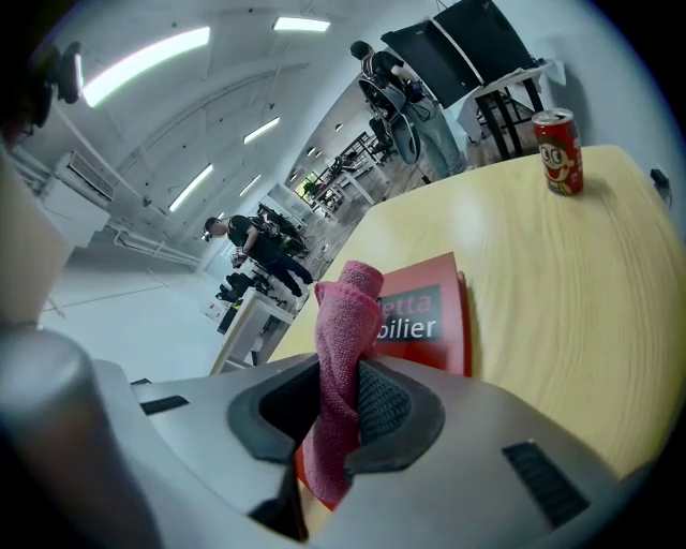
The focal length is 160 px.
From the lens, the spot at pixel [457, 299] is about 5 inches away.
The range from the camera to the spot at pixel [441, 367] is 4 inches.
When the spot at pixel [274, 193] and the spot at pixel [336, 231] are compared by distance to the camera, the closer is the spot at pixel [336, 231].
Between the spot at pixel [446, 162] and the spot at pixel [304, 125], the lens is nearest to the spot at pixel [446, 162].
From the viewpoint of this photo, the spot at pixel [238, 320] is 42 inches away.
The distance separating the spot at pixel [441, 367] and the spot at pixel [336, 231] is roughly 129 inches.
